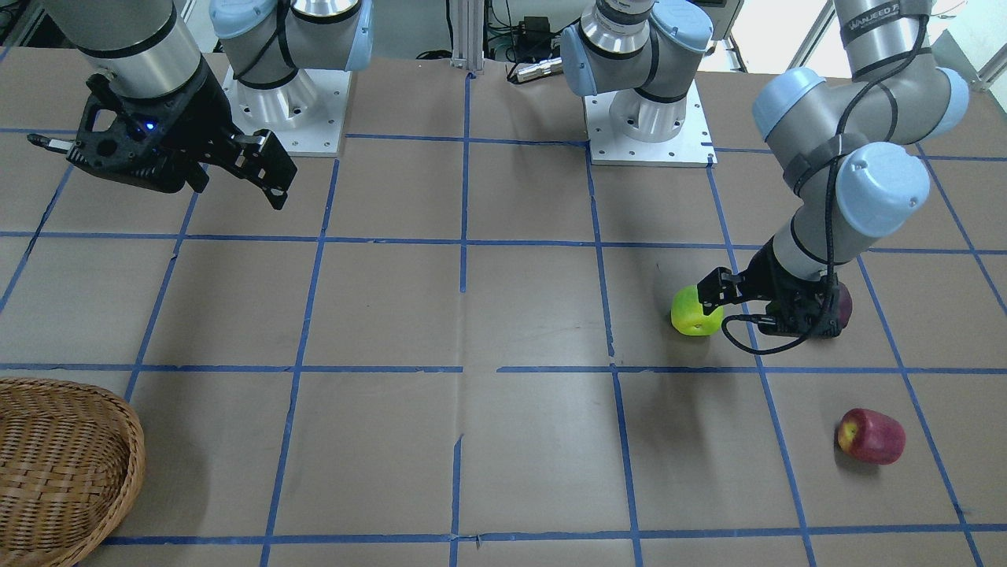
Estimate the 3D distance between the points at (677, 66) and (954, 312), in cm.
63.8
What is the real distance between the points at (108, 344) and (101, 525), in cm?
29.2
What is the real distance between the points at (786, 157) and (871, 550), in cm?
56.5
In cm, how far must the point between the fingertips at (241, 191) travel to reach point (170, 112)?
16.1
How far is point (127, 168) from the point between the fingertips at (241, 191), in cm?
18.0
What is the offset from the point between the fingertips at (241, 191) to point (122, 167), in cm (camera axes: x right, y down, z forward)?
-0.4, 1.3, -18.0
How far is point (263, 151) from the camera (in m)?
0.500
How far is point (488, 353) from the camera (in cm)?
86.5
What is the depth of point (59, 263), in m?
0.911
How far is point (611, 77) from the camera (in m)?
0.932
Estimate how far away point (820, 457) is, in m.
0.807
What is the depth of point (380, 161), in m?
1.052
